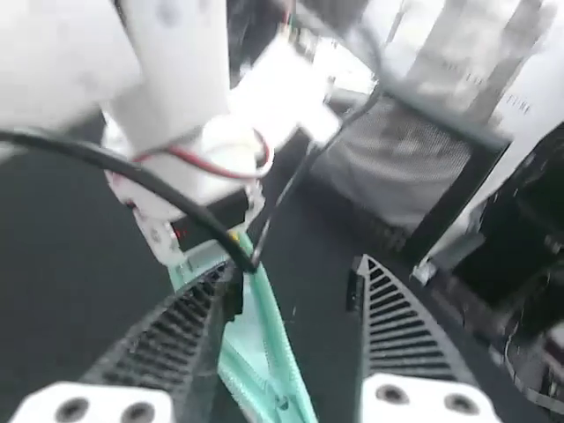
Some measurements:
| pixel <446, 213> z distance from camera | 63 cm |
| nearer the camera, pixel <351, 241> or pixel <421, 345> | pixel <421, 345> |
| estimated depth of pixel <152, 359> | 9 cm |
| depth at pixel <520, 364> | 146 cm |
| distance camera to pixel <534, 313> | 148 cm |
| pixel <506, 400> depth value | 42 cm |
